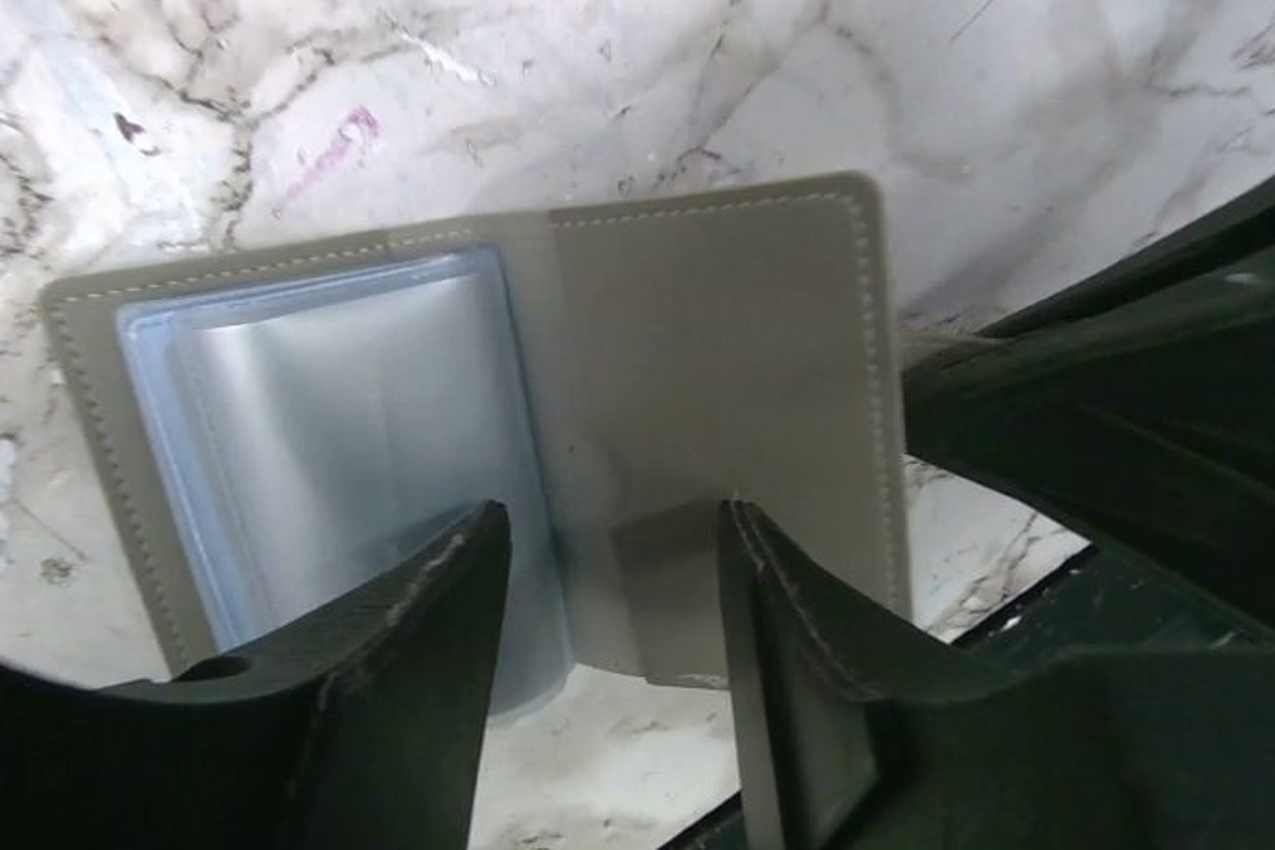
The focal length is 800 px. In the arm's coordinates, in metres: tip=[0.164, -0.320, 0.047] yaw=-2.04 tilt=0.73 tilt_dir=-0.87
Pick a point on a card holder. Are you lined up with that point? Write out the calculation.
Card holder: pixel (677, 389)
Going straight down, the gripper lands at: (593, 493)
Gap right in the picture ≈ 0.012 m
Gap up in the picture ≈ 0.024 m
Picture right, in the arm's axes = (cos(yaw), sin(yaw)) = (cos(-2.04), sin(-2.04)) = (-0.452, -0.892)
Picture up, in the arm's axes = (-sin(yaw), cos(yaw)) = (0.892, -0.452)
Move = gap right × picture right + gap up × picture up = 0.012 × (-0.452, -0.892) + 0.024 × (0.892, -0.452) = (0.016, -0.022) m
Target = tip + move = (0.164, -0.320) + (0.016, -0.022) = (0.180, -0.342) m
Length of the move = √(0.016² + (-0.022)²) = 0.027 m
Lined up (within 0.02 m)? 0.027 ≥ 0.02, so no
